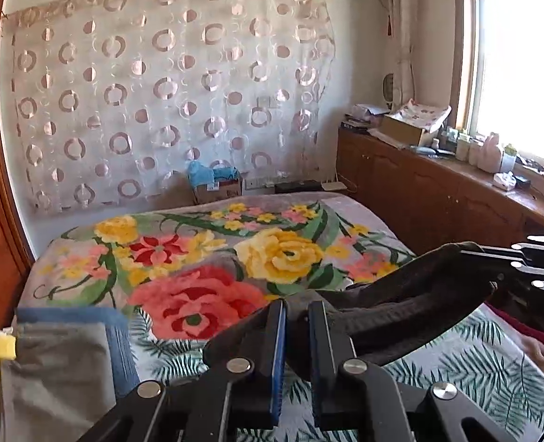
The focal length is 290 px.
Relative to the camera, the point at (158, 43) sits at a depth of 1.43m.
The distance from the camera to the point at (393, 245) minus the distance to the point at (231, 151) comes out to -0.87m.
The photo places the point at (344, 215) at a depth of 1.26m.
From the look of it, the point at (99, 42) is 1.28m from the camera.
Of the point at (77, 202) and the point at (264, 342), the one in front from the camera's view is the point at (264, 342).
